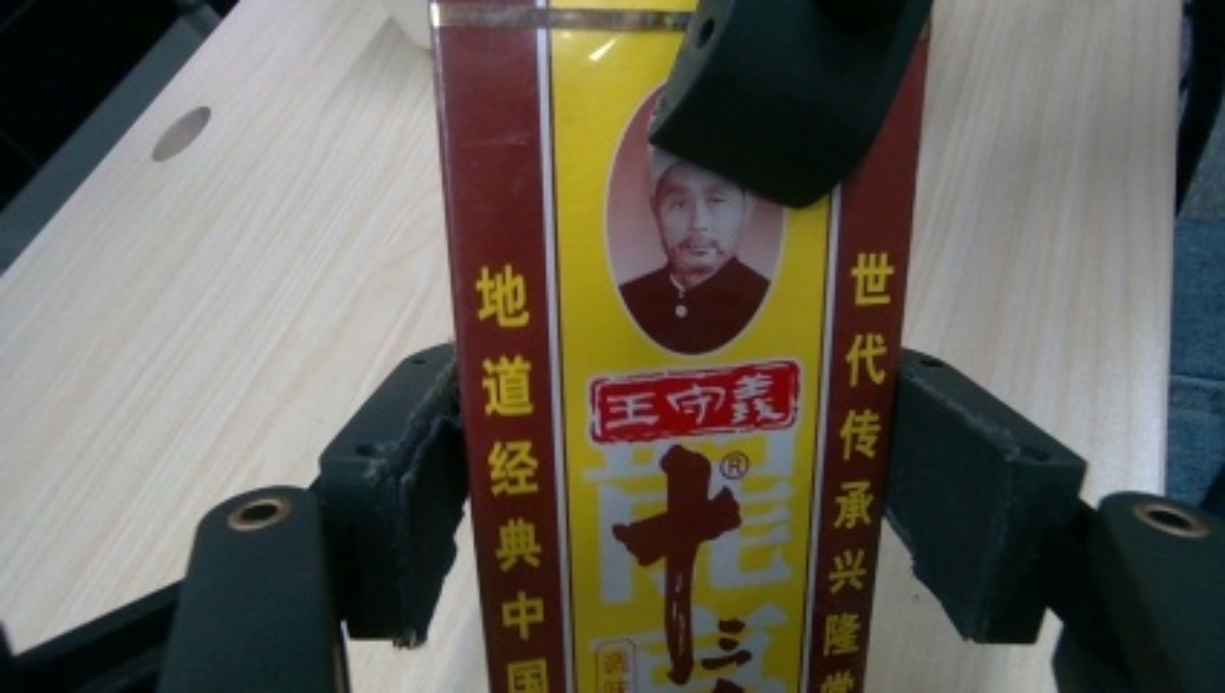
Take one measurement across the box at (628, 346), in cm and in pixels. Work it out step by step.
Actual size ≈ 5.6 cm
Opposite edges: (457, 346), (899, 346)
Size in pixels = 899 - 457 = 442 px
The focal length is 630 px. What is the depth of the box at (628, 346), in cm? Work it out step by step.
Depth = focal length · actual size / size in pixels = 630 · 5.6 / 442 = 8.0 cm
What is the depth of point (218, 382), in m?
0.265
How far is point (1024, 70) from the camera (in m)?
0.191
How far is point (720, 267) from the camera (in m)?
0.075
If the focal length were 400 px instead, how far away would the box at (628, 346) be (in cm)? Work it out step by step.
Depth = focal length · actual size / size in pixels = 400 · 5.6 / 442 = 5.1 cm
